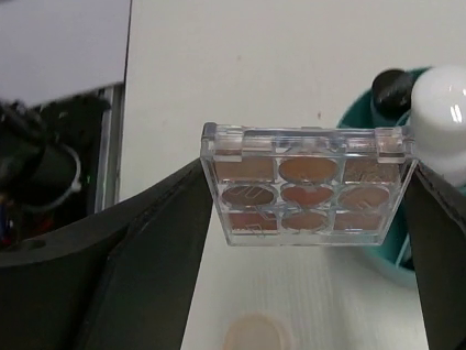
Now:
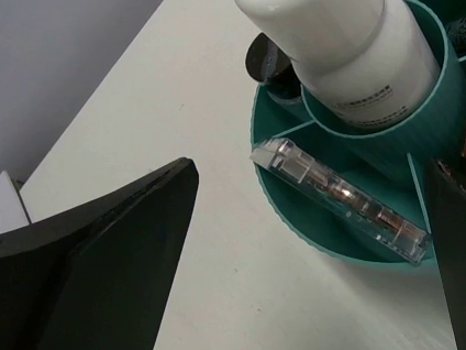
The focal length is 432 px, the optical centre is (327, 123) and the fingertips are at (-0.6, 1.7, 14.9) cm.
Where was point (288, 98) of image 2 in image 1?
[380, 114]
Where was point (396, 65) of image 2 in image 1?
[456, 169]
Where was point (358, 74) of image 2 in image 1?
[438, 164]
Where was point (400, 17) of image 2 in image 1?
out of view
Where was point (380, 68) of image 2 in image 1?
[448, 167]
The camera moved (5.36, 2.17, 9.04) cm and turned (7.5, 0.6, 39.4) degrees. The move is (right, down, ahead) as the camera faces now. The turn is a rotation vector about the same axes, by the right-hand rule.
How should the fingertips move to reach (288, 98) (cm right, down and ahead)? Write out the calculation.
Same point in image 1: (380, 114)
Lens distortion: small
With the camera's turn undone = (380, 114) rotated by (-7.5, -0.6, -39.4) degrees = (377, 136)
Parallax in x = 377 - 288 = 89 px
Pixels from centre = 377 - 327 = 50 px
Depth = (focal length * move right - pixels from centre * move ahead) / parallax = (432 * 5.36 - 50 * 9.04) / 89 = (2315.52 - 452) / 89 = 1863.52 / 89 = 20.9 cm
Right of the camera = (x - centre x) * depth / focal length = (288 - 327) * 20.9 / 432 = -1.9 cm
Down from the camera = (y - centre y) * depth / focal length = (98 - 123) * 20.9 / 432 = -1.2 cm
Offset = (right, down, depth) - fingertips = (-1.9, -1.2, 20.9) - (-0.6, 1.7, 14.9) = (-1.3, -2.9, 6.0) cm
Between the fingers? no
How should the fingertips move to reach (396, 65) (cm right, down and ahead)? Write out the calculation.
Same point in image 1: (456, 169)
Lens distortion: small
With the camera's turn undone = (456, 169) rotated by (-7.5, -0.6, -39.4) degrees = (471, 130)
Parallax in x = 471 - 396 = 75 px
Pixels from centre = 471 - 327 = 144 px
Depth = (focal length * move right - pixels from centre * move ahead) / parallax = (432 * 5.36 - 144 * 9.04) / 75 = (2315.52 - 1301.76) / 75 = 1013.76 / 75 = 13.5 cm
Right of the camera = (x - centre x) * depth / focal length = (396 - 327) * 13.5 / 432 = 2.2 cm
Down from the camera = (y - centre y) * depth / focal length = (65 - 123) * 13.5 / 432 = -1.8 cm
Offset = (right, down, depth) - fingertips = (2.2, -1.8, 13.5) - (-0.6, 1.7, 14.9) = (2.8, -3.5, -1.4) cm
Between the fingers? no
